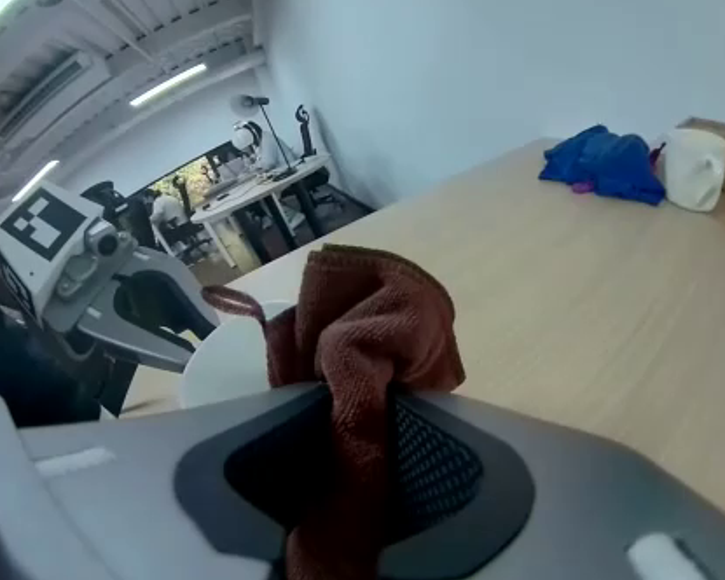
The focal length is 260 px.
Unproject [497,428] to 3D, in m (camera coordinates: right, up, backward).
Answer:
(0.040, -0.042, -0.071)

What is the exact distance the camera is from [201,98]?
3.170 metres

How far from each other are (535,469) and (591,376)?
6.20 inches

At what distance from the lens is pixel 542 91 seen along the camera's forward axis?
17.64 inches

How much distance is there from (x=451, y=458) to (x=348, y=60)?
1.742 metres

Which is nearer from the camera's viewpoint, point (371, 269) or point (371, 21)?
point (371, 269)

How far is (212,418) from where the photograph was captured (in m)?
0.074

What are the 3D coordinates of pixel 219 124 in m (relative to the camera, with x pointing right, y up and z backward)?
(-2.376, 2.654, -3.466)

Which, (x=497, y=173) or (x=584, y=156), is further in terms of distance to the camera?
(x=497, y=173)

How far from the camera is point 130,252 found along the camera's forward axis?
18.1 cm

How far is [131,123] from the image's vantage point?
282.9cm

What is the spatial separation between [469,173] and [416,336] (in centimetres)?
50.8

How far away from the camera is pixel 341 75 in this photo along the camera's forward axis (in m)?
1.347

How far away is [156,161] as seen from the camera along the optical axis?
3.286m

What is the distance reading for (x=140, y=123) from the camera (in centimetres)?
292.0

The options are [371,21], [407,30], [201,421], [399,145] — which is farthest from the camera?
[399,145]

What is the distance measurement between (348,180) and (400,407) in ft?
8.586

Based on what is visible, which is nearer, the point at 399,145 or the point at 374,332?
the point at 374,332

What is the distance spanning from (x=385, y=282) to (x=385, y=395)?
45 millimetres

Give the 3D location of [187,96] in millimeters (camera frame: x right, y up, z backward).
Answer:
(-2844, 3023, -3060)

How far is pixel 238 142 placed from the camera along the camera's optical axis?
1.391 m

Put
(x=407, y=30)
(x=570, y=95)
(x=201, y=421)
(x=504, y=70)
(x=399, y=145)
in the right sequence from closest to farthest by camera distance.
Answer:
(x=201, y=421), (x=570, y=95), (x=504, y=70), (x=407, y=30), (x=399, y=145)

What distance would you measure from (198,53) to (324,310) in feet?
17.413
